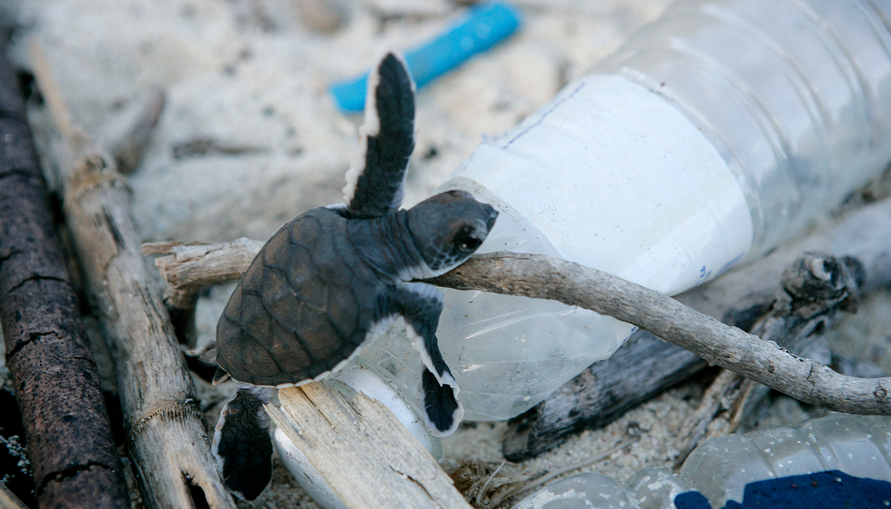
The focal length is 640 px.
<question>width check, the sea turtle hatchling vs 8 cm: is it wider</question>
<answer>no</answer>
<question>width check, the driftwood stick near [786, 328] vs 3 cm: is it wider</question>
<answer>no</answer>
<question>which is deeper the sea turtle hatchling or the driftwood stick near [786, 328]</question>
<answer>Probably the driftwood stick.</answer>
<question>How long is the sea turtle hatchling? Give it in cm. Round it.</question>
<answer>Estimated 9 cm.</answer>
